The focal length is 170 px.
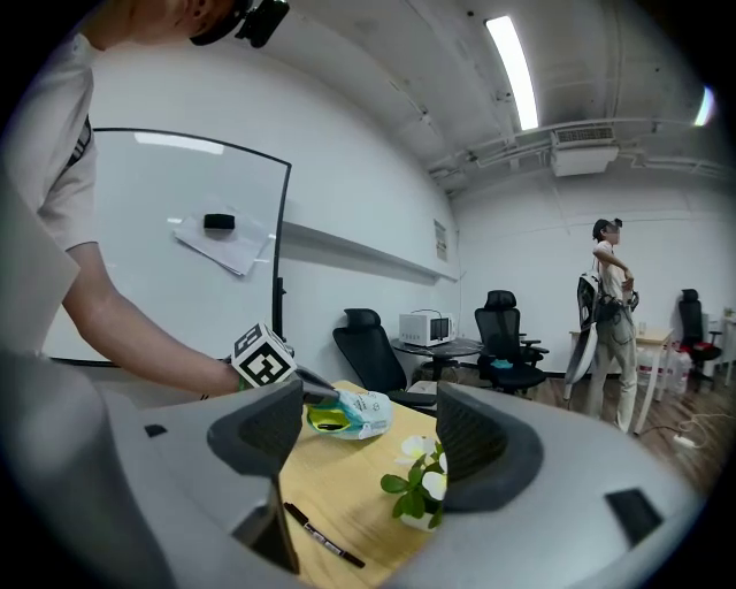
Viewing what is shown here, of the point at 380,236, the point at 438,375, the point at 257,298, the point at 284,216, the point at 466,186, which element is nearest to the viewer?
the point at 257,298

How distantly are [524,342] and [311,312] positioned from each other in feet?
7.224

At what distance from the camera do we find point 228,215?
0.487 m

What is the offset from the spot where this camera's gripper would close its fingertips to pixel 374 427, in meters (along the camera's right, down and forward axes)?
(0.020, 0.197, 0.186)

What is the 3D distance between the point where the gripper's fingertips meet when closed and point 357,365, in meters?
0.952

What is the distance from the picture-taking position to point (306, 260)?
1.059 metres

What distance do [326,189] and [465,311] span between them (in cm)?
259.4

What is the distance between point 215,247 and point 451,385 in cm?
74.5

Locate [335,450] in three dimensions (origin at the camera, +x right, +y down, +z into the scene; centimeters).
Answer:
(-6.6, 31.2, 28.7)

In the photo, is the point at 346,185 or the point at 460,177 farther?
the point at 460,177

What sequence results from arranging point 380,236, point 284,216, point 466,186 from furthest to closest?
point 466,186 → point 380,236 → point 284,216

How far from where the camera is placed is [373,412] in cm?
31.0

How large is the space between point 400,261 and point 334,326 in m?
0.905

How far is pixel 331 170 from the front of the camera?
1030 mm

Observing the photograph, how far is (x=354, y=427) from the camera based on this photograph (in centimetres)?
27.8

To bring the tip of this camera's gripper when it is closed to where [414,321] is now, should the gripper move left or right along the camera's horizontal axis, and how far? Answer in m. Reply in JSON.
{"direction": "right", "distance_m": 0.370}

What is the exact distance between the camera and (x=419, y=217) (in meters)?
1.839

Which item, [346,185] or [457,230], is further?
[457,230]

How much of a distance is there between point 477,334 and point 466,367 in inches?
22.04

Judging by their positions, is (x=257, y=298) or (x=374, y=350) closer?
(x=257, y=298)

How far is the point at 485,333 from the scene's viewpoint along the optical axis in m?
1.509

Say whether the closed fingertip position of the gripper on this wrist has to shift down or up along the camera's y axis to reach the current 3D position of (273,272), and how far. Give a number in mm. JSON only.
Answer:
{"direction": "up", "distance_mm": 159}

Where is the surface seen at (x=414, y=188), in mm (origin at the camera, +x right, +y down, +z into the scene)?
(560, -1314, 1831)

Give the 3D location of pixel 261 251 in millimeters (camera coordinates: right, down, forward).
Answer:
(-415, -185, 610)

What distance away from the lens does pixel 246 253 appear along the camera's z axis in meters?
0.567

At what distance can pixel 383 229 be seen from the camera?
137.4 cm

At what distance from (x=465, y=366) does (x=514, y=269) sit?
164.5 cm
